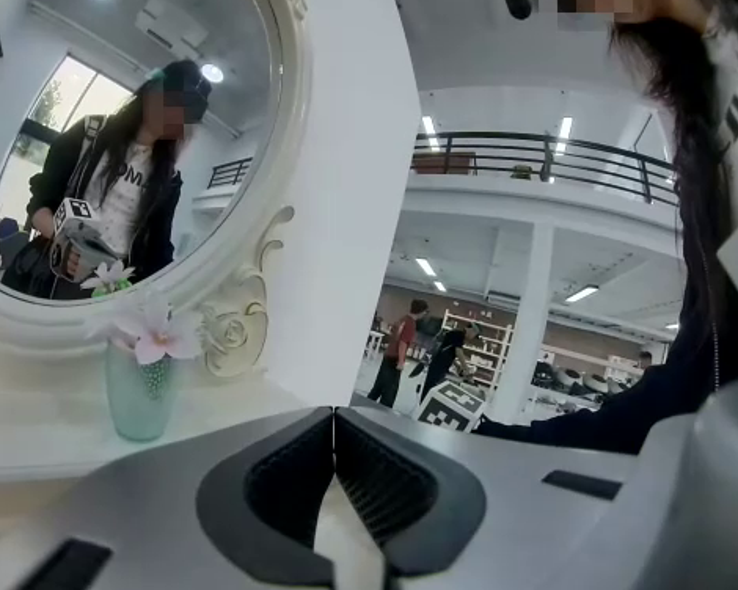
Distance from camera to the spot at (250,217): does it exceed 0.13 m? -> Yes
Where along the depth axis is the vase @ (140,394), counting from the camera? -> 0.150 m
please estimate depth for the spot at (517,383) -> 2.052 m
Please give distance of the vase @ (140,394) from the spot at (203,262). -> 0.178 m
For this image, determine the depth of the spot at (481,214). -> 2.426 m
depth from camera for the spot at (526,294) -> 2.132 m
